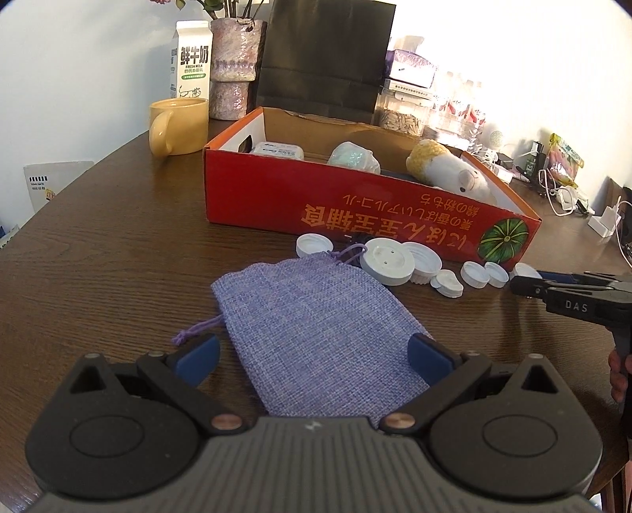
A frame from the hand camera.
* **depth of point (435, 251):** 10.3 inches
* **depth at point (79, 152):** 26.6 inches
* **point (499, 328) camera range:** 8.1 inches
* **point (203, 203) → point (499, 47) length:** 32.8 inches
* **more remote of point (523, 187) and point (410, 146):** Point (523, 187)
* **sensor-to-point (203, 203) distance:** 11.2 inches
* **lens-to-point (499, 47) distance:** 20.1 inches
